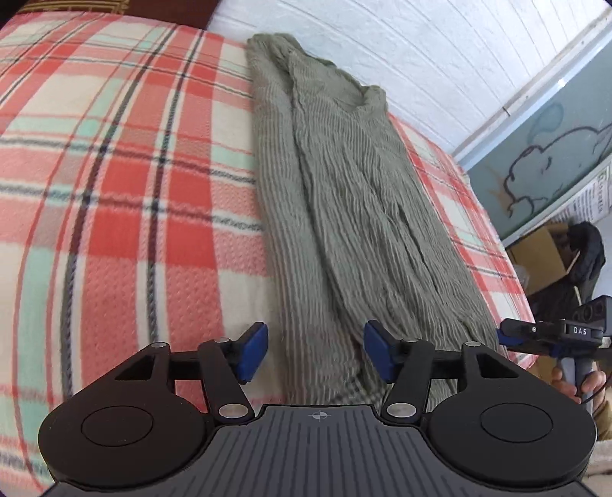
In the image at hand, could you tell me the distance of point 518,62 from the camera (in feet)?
1.628

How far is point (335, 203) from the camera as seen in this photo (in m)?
0.266

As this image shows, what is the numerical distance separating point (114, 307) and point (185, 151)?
0.145 metres

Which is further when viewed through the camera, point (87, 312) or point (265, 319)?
point (265, 319)

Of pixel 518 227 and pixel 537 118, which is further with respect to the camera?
pixel 518 227

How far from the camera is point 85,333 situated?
0.356 feet

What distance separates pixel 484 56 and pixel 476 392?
80.2cm

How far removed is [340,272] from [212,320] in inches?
4.00

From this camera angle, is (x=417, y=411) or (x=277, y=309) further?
(x=277, y=309)

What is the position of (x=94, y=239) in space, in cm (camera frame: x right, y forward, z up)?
(-13.0, 13.4, 1.2)

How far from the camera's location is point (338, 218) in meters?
0.254

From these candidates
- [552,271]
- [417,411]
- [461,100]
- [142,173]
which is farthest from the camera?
[552,271]

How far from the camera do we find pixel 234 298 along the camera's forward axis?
173 mm

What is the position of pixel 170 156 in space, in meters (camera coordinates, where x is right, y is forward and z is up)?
(-0.115, 0.199, 0.082)

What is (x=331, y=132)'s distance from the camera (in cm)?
32.3

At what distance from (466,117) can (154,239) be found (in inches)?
33.48

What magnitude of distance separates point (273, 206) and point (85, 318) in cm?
15.6

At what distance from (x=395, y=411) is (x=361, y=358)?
133mm

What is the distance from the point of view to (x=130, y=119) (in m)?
0.191

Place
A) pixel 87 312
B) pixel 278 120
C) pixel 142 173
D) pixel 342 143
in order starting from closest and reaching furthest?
pixel 87 312
pixel 142 173
pixel 278 120
pixel 342 143

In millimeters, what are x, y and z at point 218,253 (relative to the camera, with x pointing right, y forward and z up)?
(-63, 183, 4)

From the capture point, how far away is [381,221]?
0.268 meters

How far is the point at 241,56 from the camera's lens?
358 mm
